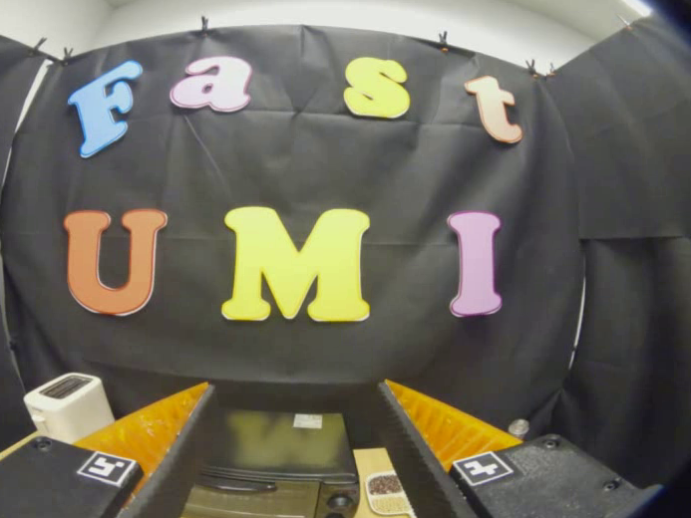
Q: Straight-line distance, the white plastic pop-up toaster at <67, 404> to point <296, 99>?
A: around 40.6 in
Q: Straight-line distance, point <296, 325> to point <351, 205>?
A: around 14.3 in
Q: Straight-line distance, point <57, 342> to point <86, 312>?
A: around 6.2 in
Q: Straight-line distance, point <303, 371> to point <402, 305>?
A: around 11.9 in
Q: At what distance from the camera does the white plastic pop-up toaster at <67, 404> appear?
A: around 15.4 in
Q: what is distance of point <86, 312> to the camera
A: around 24.5 in
